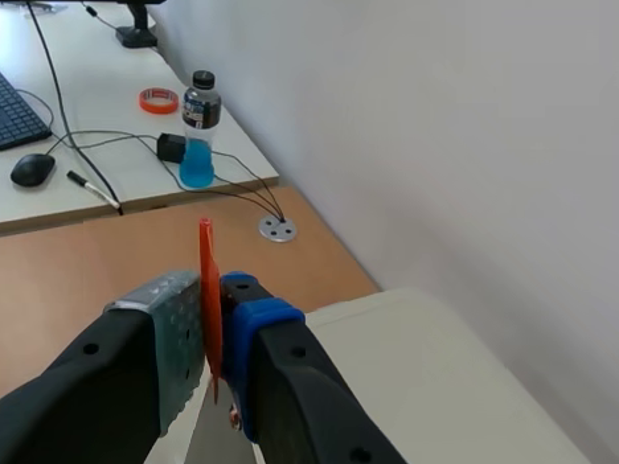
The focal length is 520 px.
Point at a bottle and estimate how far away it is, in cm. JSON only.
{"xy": [204, 103], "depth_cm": 91.5}
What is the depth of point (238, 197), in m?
1.051
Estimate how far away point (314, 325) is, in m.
0.559
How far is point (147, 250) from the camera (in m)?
0.909
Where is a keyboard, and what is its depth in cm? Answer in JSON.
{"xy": [7, 119], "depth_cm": 107.6}
